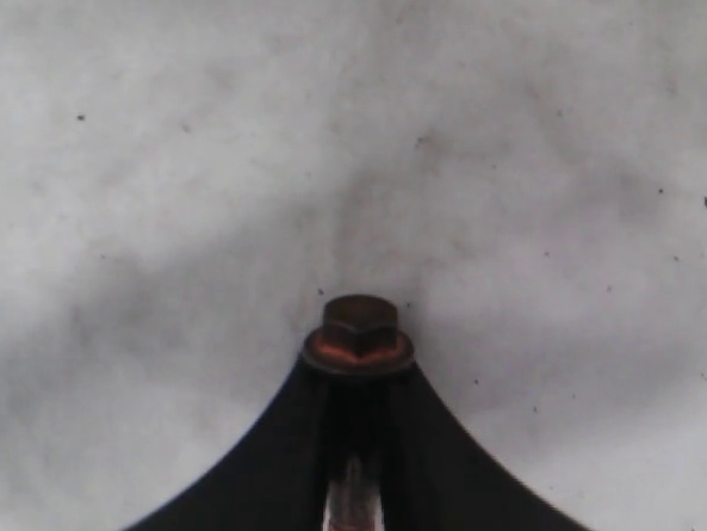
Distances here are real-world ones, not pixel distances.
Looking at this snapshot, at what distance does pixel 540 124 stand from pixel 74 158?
0.283 ft

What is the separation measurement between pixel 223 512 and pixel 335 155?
0.215 feet

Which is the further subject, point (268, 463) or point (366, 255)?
point (366, 255)

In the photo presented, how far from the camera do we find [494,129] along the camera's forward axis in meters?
0.11

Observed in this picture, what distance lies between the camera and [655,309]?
4.94 inches

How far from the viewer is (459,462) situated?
0.259ft

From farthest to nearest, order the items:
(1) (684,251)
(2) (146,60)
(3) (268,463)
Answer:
(1) (684,251) → (2) (146,60) → (3) (268,463)

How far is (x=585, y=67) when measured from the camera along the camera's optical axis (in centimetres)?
10.9

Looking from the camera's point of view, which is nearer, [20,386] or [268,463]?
[268,463]

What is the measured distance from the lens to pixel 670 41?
10.9 cm

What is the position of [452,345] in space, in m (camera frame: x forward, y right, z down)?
(0.124, 0.021, 0.017)

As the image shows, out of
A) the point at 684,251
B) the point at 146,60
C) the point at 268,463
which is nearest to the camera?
the point at 268,463

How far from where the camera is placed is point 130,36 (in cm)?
10.0

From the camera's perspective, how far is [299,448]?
0.08m

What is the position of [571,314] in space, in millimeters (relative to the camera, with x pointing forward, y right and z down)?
(124, 45, 10)

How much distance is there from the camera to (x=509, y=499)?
0.232 feet

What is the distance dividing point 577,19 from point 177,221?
0.271 ft

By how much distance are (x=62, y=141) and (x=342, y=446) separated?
0.242ft

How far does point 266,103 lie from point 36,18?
0.04 meters

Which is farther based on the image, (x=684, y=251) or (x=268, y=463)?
(x=684, y=251)

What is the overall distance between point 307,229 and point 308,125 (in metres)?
0.02

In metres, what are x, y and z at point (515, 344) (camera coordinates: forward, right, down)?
(0.125, 0.034, 0.016)

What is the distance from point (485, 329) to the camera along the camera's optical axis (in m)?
0.12
